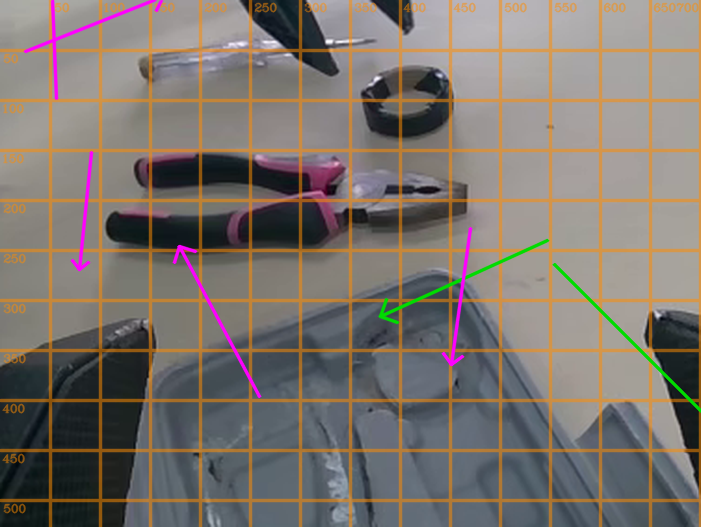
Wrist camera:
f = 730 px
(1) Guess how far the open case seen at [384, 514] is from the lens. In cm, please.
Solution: 21.8 cm.
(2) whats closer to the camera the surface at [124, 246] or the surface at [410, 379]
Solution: The surface at [410, 379].
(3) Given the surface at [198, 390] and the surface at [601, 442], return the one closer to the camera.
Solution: The surface at [601, 442].
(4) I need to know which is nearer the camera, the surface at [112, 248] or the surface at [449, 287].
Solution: The surface at [449, 287].
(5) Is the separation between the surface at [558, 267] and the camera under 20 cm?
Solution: No.
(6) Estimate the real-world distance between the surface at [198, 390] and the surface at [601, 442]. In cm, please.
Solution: 13.3 cm.
